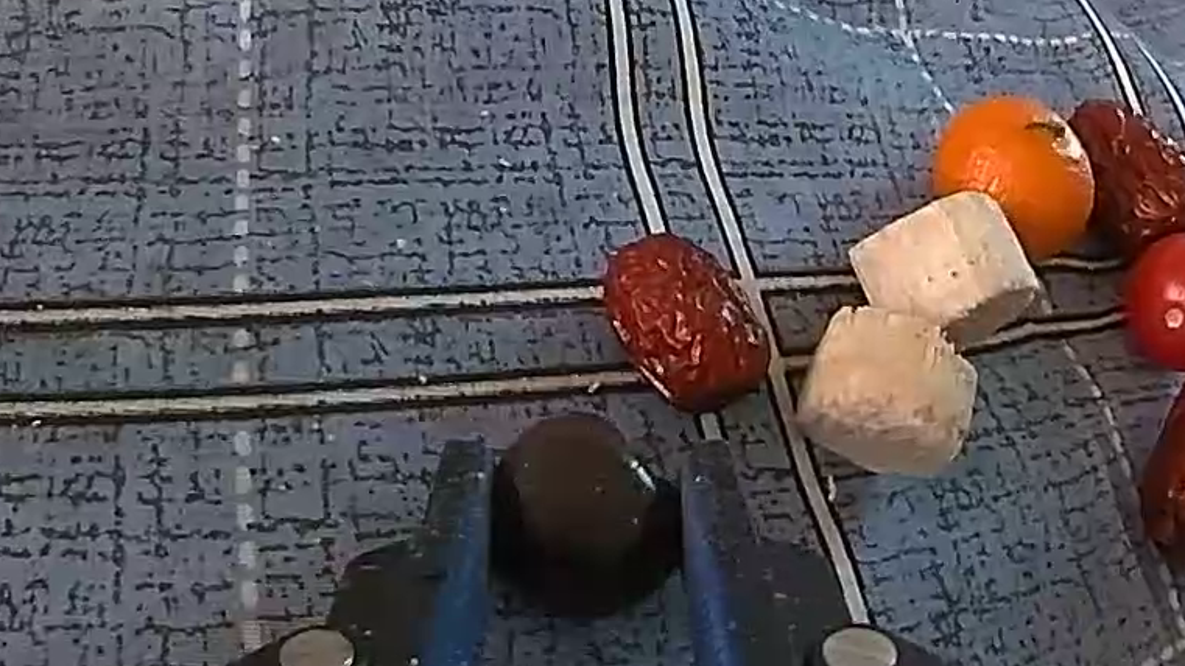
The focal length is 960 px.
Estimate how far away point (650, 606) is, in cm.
12.6
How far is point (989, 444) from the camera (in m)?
0.158
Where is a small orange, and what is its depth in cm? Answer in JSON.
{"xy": [1003, 147], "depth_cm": 17.6}
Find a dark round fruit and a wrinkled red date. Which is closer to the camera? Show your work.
Dark round fruit: at (580, 511), depth ≈ 11.5 cm
Wrinkled red date: at (684, 322), depth ≈ 14.0 cm
Compare the depths: 11.5 < 14.0
Closer to the camera: dark round fruit
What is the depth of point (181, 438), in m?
0.124
